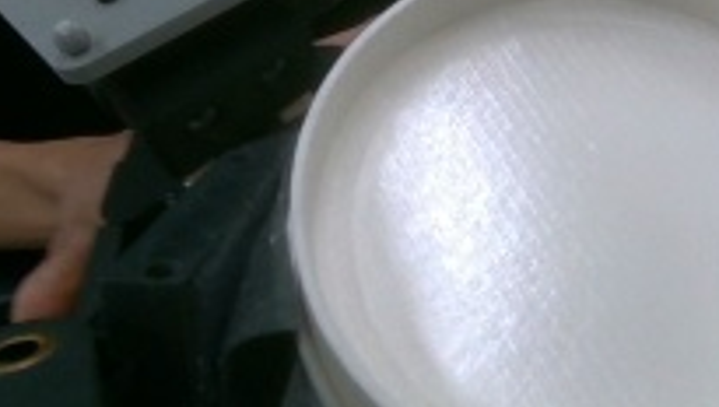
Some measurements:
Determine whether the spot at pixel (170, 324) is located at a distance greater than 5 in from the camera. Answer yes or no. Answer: no
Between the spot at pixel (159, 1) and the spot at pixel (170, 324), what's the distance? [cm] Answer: about 9.5 cm
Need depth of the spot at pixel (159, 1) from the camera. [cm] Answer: about 15.1 cm
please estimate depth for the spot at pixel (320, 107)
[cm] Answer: about 8.3 cm
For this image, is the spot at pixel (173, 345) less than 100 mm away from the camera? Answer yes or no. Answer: yes
